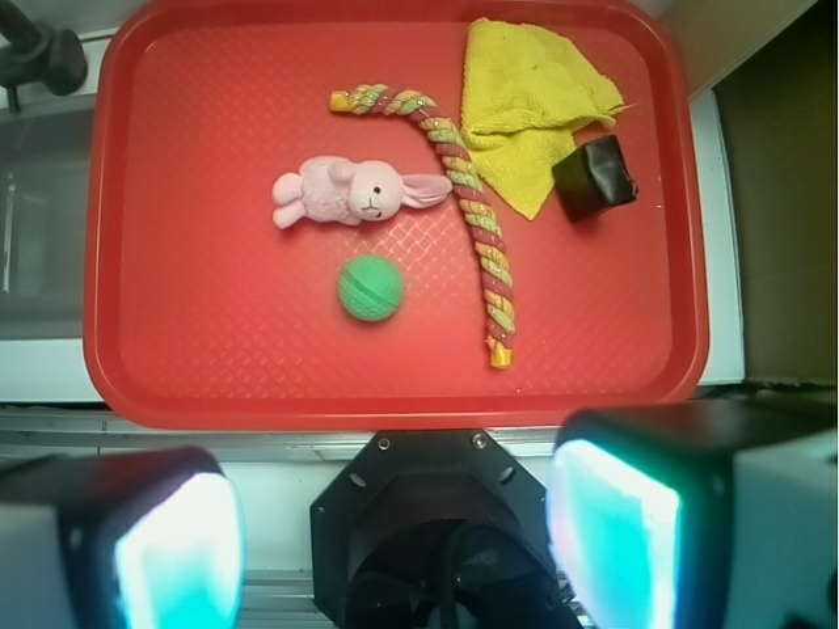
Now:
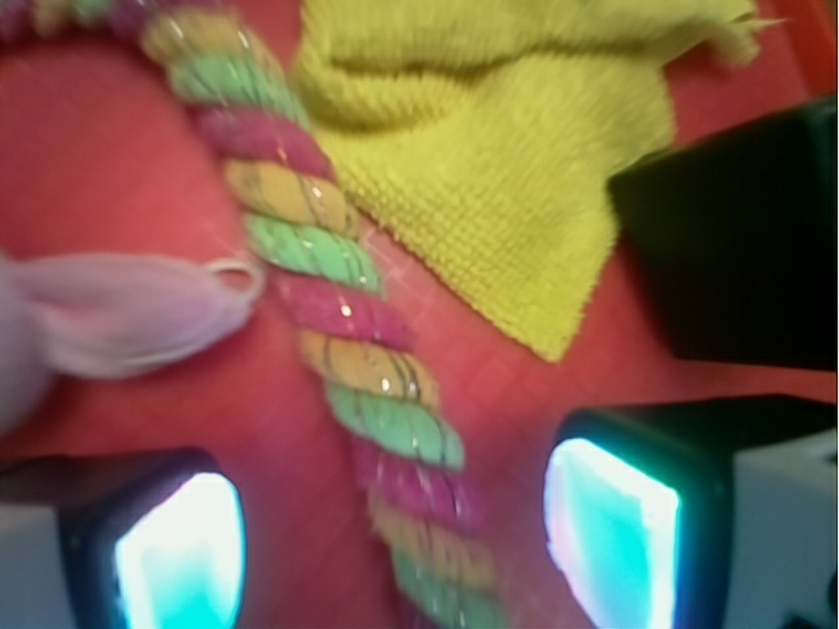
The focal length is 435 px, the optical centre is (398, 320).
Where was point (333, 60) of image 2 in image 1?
[473, 132]
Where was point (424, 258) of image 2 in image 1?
[493, 187]
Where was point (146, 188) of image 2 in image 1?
[418, 162]
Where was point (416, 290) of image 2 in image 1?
[490, 195]
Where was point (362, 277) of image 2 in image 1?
[478, 187]
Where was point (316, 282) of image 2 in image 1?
[466, 187]
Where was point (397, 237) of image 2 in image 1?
[486, 180]
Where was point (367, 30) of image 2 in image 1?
[482, 124]
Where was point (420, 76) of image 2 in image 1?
[495, 135]
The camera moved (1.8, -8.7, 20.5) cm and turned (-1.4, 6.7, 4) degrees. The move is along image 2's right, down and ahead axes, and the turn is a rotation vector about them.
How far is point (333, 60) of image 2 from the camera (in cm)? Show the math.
Match in image 1: (473, 132)
Lens distortion: small
Without the rotation = (473, 132) rotated by (1.4, -6.7, -4) degrees = (408, 118)
Shift in x = 408 - 333 = 75 px
Pixels from centre = 408 - 398 = 10 px
Depth = (focal length * move right - pixels from centre * move ahead) / shift = (435 * 1.8 - 10 * 20.5) / 75 = (783 - 205) / 75 = 578 / 75 = 7.7 cm
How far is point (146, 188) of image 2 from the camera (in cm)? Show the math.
Match in image 1: (418, 162)
Lens distortion: too large to triangulate
Estimated depth ~ 7.6 cm
